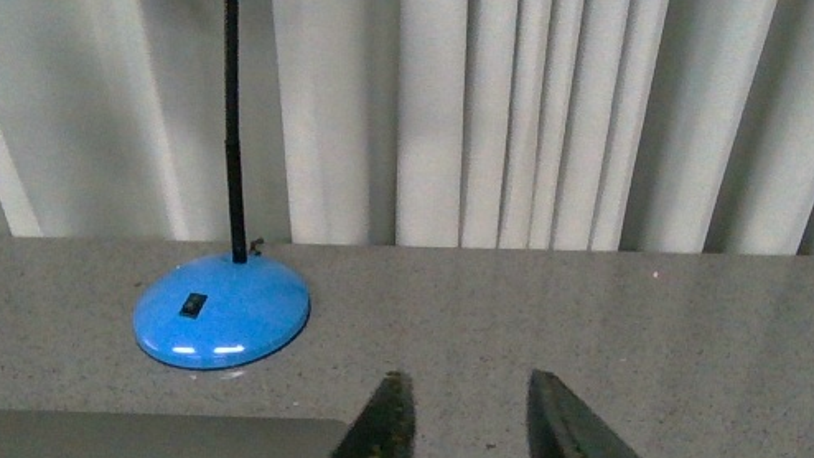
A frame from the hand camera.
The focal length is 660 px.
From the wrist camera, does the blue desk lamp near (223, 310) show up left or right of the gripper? left
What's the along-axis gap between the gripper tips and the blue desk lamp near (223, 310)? 326 millimetres
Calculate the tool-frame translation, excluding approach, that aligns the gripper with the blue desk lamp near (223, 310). 143 millimetres left, 221 millimetres down
